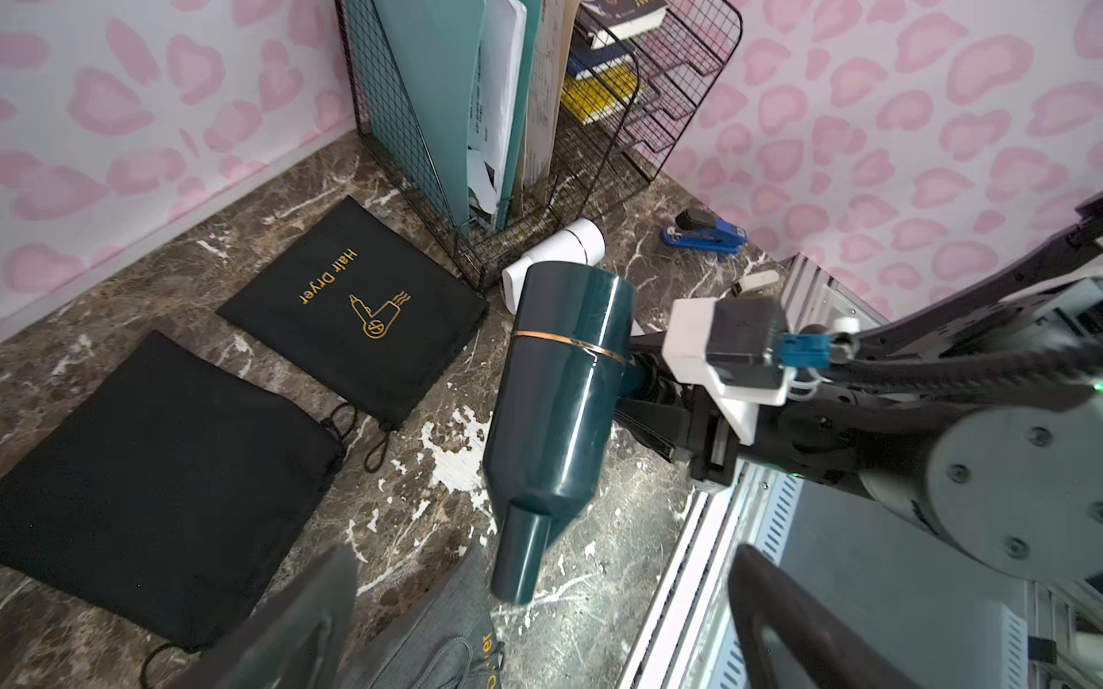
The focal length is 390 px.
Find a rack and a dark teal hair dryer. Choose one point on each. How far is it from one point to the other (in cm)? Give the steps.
Rack: at (641, 137), depth ≈ 72.0 cm
Dark teal hair dryer: at (572, 328), depth ≈ 19.4 cm
Gap across the image ≈ 39.5 cm
Depth gap = 72.0 - 19.4 = 52.6 cm
Total distance = √(gap across the image² + depth gap²) = √(39.5² + 52.6²) = 65.8 cm
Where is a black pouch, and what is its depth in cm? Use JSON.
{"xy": [158, 506], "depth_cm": 36.1}
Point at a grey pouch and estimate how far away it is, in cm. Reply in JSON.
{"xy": [438, 649], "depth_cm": 31.9}
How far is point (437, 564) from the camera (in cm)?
41.2
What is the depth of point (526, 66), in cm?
35.5
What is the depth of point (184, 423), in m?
0.39
